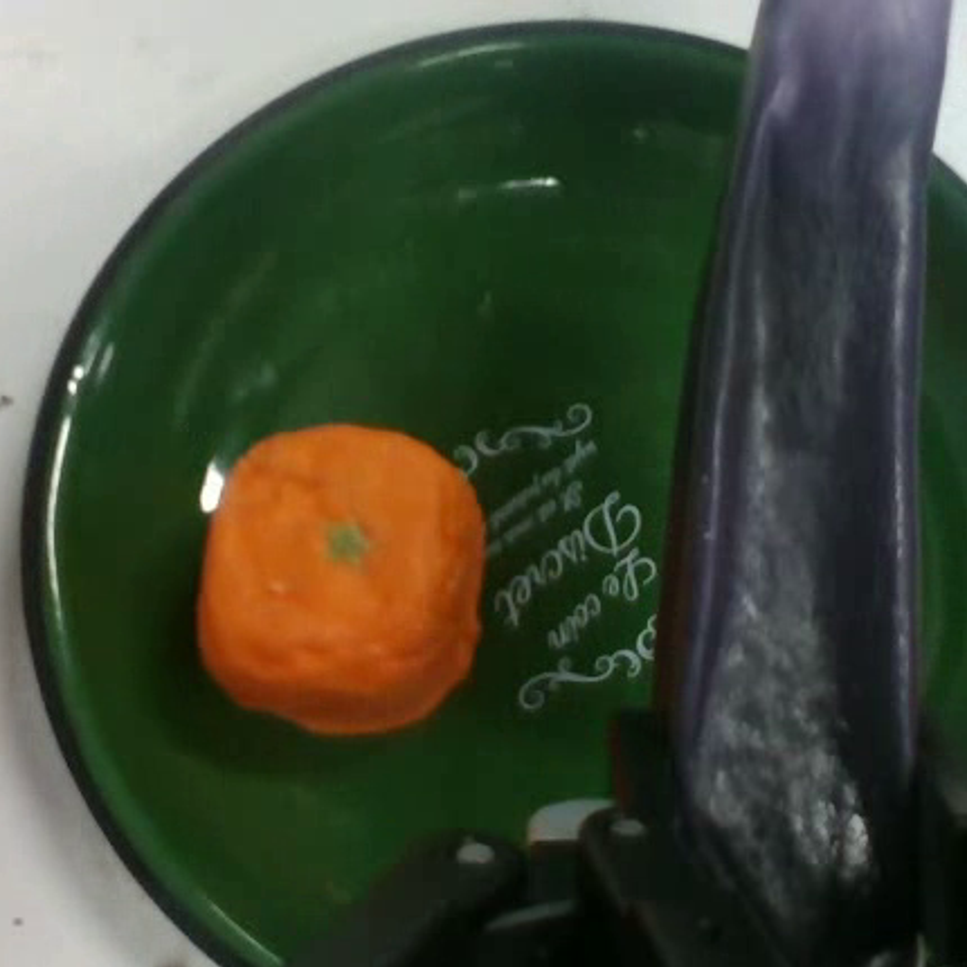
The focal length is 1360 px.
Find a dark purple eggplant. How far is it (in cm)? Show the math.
Position in the image: (790, 574)
Endpoints: (676, 484), (914, 493)
Apparent size = √((914 − 676)² + (493 − 484)²) = 238 px
Physical size ≈ 3.0 cm
Distance from the camera = focal length × physical size / apparent size = 1360 × 3.0 / 238 = 17.1 cm
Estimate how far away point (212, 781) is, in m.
0.279
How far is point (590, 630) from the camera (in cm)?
29.5
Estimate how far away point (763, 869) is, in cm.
16.1
